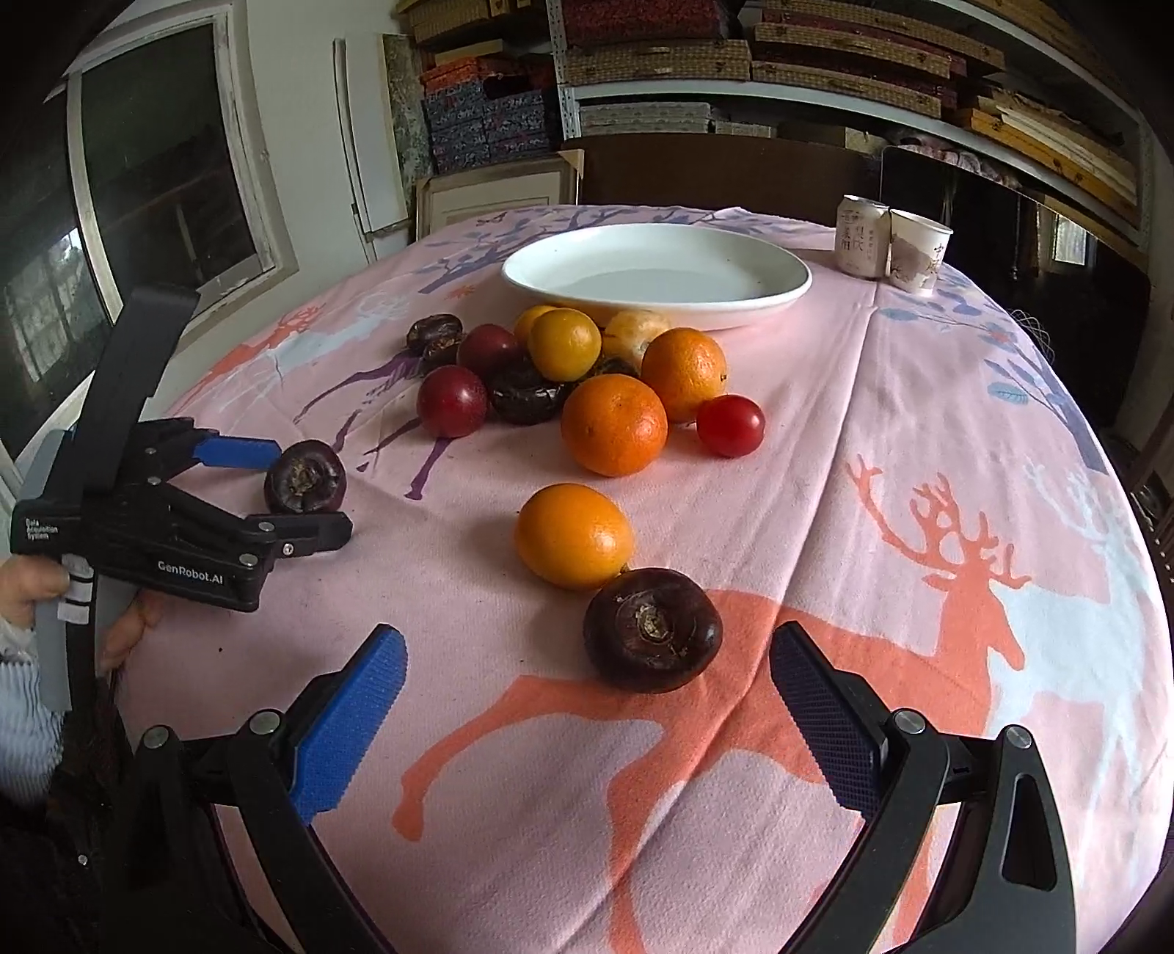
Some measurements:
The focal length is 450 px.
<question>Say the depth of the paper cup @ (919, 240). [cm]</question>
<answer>Roughly 30.7 cm from the viewpoint.</answer>
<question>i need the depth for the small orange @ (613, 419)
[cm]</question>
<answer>17.9 cm or so.</answer>
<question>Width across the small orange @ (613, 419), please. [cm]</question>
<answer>About 4.4 cm.</answer>
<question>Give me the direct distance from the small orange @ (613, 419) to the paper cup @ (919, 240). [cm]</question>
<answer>I'd say 41.4 cm.</answer>
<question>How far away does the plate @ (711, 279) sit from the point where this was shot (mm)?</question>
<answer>Looks like 359 mm.</answer>
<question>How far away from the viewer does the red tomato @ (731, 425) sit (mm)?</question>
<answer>It's about 191 mm away.</answer>
